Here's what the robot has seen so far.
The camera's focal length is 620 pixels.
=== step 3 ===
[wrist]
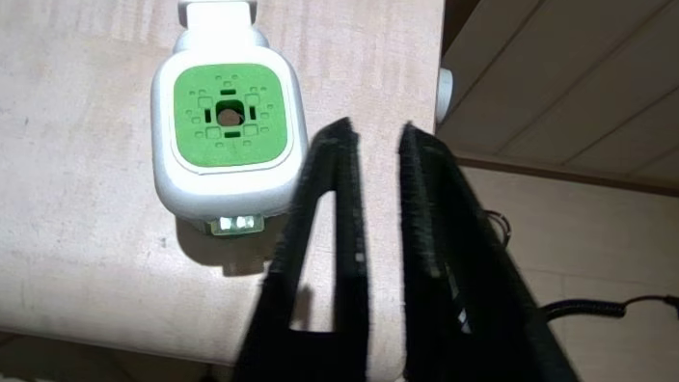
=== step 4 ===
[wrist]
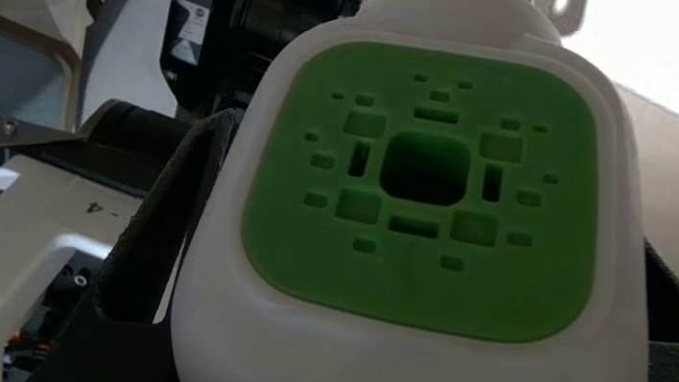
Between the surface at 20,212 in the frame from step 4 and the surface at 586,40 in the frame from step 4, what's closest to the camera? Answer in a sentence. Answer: The nearer one is the surface at 586,40 in the frame from step 4.
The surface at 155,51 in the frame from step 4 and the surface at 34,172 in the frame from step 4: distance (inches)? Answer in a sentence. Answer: My estimate is 22.3 inches.
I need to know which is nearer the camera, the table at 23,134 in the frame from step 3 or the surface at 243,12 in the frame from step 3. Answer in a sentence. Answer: I'd say the surface at 243,12 in the frame from step 3.
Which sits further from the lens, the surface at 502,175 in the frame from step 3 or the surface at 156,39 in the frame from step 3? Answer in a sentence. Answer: The surface at 502,175 in the frame from step 3 is further.
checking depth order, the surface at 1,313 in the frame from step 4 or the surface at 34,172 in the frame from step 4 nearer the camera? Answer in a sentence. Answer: It's the surface at 1,313 in the frame from step 4.
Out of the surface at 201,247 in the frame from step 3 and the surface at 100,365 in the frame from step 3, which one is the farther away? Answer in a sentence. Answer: The more distant is the surface at 100,365 in the frame from step 3.
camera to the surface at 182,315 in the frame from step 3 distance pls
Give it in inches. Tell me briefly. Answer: 10.1 inches.
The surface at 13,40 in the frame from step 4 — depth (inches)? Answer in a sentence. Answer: It's 48.9 inches away.
